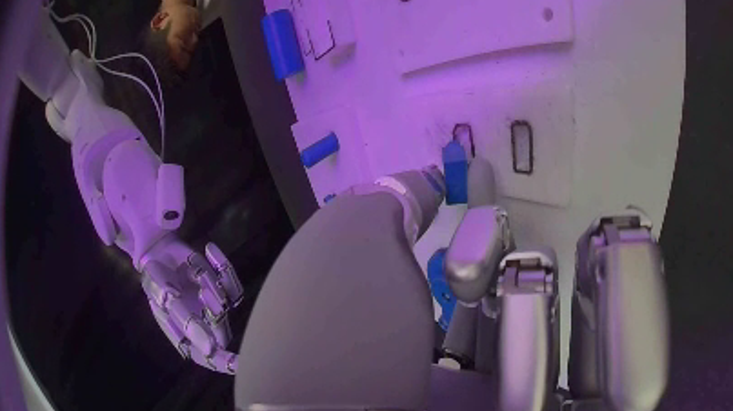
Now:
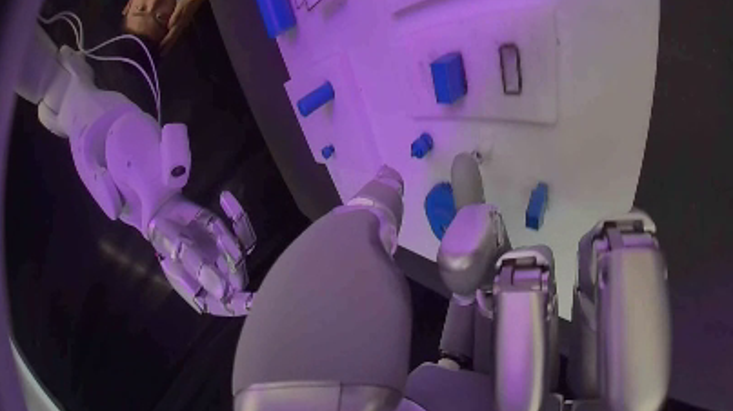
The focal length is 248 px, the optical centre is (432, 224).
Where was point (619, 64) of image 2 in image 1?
[637, 147]
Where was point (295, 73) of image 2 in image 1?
[302, 117]
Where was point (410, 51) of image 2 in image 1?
[417, 116]
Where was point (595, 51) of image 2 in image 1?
[613, 133]
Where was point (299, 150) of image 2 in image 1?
[303, 192]
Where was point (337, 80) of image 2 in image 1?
[342, 133]
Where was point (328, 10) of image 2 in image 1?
[336, 60]
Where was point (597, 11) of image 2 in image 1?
[617, 91]
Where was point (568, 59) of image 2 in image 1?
[583, 139]
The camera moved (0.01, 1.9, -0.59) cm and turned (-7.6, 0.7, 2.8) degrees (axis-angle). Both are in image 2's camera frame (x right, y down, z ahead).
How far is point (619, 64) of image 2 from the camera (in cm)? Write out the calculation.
In image 1: (637, 147)
Lens distortion: too large to triangulate
Depth by eye ~ 9.5 cm
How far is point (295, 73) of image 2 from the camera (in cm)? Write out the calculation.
In image 1: (302, 117)
Lens distortion: too large to triangulate
Depth by eye ~ 27.7 cm
